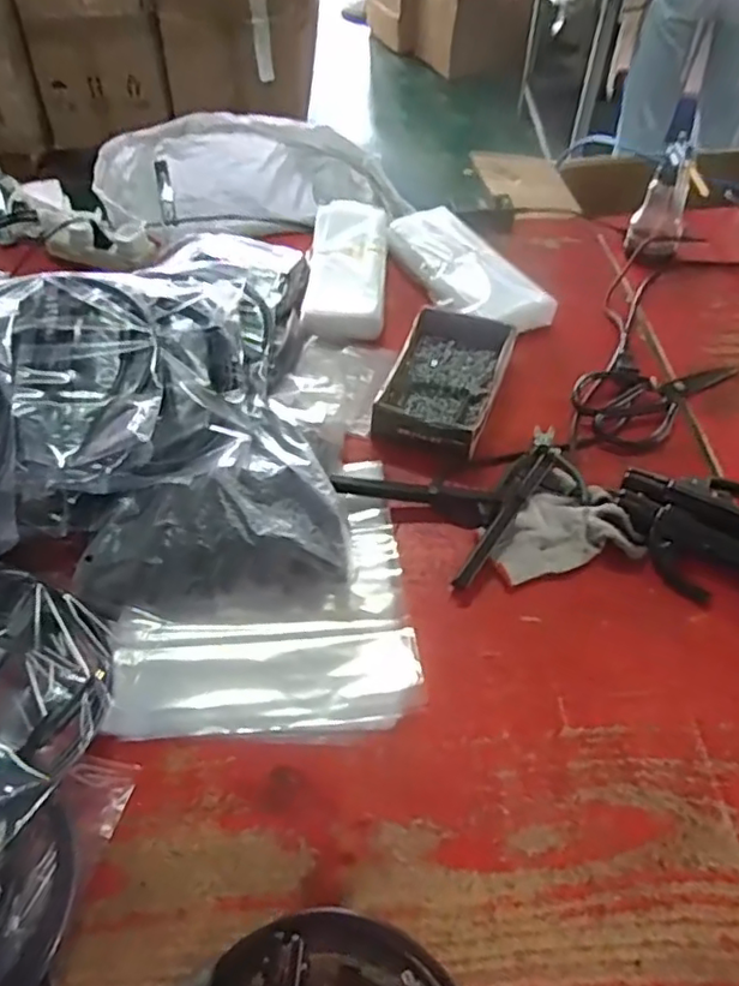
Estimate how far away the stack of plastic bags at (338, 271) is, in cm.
99.0
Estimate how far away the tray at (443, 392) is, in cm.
84.7
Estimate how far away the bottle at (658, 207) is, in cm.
96.3
